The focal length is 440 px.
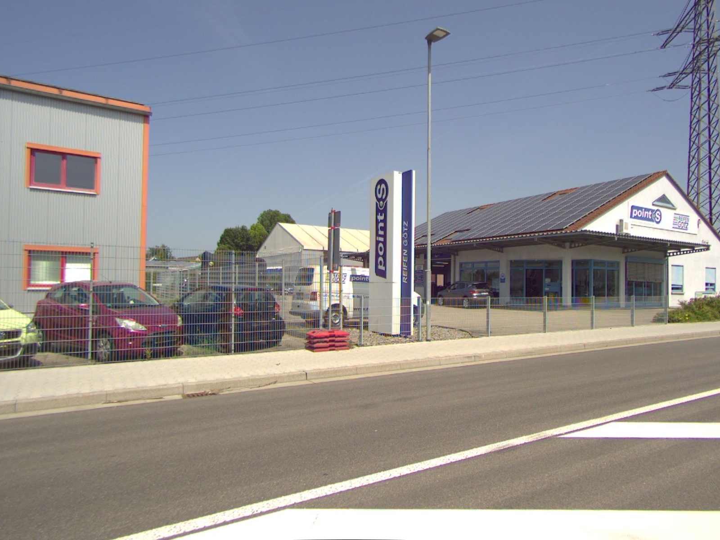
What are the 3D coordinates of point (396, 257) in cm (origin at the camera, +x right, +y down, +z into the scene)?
(102, -35, 1256)

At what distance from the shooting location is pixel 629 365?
834 cm

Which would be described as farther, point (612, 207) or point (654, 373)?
point (612, 207)

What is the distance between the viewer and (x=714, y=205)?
4084 cm

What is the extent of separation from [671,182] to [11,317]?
3645 cm

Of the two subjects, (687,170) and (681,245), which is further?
(687,170)

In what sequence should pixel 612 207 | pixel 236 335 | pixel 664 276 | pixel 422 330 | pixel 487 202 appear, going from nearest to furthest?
pixel 236 335 < pixel 422 330 < pixel 612 207 < pixel 664 276 < pixel 487 202

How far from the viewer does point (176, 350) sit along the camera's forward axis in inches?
364

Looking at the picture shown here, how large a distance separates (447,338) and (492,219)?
75.7 feet

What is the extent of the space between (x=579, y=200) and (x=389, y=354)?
80.0 ft

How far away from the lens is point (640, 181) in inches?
1120

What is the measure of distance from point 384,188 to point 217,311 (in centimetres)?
605

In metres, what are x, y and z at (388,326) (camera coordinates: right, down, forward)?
(0.78, 1.50, 12.30)

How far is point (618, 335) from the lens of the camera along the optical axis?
41.8 ft

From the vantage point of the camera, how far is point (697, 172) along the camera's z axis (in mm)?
41353

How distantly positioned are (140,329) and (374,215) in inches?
277

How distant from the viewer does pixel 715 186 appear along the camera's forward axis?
41105 mm

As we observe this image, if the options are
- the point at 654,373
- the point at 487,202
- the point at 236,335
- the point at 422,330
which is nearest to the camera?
the point at 654,373

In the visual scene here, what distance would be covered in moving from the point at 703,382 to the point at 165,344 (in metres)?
9.28

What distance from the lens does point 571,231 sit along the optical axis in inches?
874

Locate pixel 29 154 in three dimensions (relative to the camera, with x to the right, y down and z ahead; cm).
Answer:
(-1065, -356, 1411)

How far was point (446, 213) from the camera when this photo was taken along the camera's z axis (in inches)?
1717

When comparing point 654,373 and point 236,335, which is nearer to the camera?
point 654,373
